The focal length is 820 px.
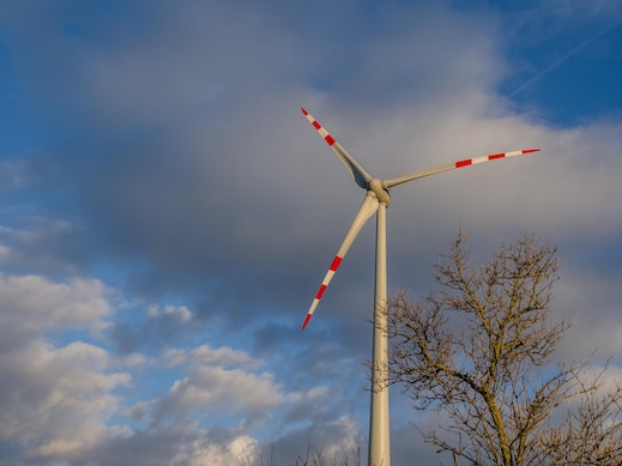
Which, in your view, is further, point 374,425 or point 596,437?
point 374,425

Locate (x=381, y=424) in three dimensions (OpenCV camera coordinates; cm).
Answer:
(291, 788, 3371)

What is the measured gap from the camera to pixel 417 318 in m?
29.4

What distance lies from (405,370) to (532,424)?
4945 mm

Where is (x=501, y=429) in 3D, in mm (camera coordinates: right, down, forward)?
(5957, 6140, 25606)

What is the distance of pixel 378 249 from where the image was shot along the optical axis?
40050 millimetres

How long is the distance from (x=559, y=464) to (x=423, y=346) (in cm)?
635

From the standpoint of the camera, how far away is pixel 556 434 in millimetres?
25160

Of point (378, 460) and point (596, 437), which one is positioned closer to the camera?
point (596, 437)

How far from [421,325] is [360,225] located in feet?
51.5

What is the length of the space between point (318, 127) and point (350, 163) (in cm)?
432

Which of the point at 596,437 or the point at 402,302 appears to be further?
the point at 402,302

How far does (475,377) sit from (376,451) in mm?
7865

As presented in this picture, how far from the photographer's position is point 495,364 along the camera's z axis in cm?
2705

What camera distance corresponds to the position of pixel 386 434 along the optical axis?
111 feet

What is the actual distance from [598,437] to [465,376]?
4.52m

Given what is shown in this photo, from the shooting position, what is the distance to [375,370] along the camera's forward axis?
32.8 metres

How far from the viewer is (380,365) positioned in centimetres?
3232

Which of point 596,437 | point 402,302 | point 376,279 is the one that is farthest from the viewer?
point 376,279

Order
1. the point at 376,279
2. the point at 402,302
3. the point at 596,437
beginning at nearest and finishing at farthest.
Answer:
the point at 596,437
the point at 402,302
the point at 376,279

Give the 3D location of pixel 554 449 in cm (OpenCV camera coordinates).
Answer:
(732, 652, 2463)

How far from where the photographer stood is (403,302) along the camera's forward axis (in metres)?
30.0

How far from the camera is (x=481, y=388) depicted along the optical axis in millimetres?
26681
